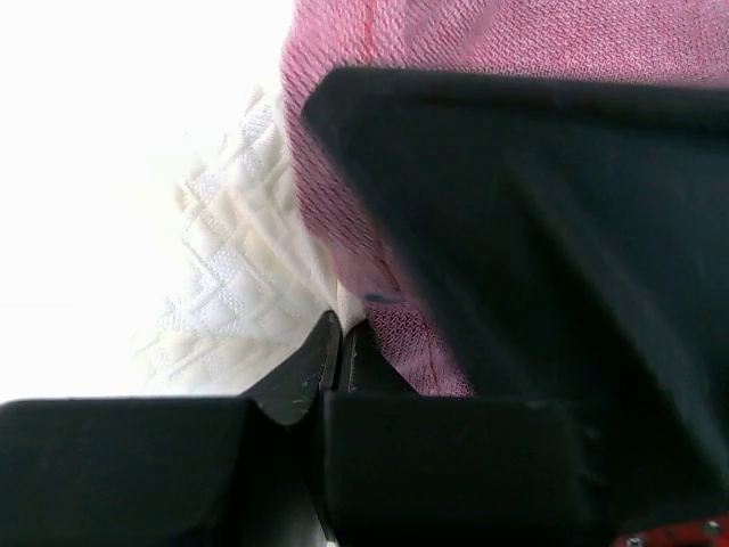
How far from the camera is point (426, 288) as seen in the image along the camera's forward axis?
0.072 m

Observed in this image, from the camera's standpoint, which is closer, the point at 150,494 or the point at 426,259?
the point at 150,494

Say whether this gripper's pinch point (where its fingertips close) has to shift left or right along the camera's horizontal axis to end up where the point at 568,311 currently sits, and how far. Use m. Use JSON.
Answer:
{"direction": "right", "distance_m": 0.036}

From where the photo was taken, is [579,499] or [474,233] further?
[474,233]

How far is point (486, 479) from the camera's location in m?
0.030

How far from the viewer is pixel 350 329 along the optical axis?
12.6cm

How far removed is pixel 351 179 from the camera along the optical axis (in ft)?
0.239

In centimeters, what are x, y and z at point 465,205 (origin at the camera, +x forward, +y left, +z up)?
(6.7, -1.5, 1.1)

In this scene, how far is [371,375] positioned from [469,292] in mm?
32

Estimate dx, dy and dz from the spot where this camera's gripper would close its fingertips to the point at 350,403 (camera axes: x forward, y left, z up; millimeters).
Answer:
(-115, -5, 7)

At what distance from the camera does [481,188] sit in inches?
2.57

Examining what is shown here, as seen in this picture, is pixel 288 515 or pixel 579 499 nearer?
pixel 579 499

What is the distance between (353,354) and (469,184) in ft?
0.175

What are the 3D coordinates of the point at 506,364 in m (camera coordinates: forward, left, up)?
(0.069, -0.023, -0.014)

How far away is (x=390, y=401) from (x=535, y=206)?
0.041 m

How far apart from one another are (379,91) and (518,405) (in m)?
0.052

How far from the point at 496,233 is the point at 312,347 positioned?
0.060 metres

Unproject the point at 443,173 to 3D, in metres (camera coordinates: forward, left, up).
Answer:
(0.067, -0.012, 0.015)

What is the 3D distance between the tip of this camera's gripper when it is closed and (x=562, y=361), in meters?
0.090

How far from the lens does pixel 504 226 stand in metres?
0.066

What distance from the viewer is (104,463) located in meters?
0.031

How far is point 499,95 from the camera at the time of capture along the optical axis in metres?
0.062

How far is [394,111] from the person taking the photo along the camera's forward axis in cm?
6.7

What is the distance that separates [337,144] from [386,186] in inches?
0.42
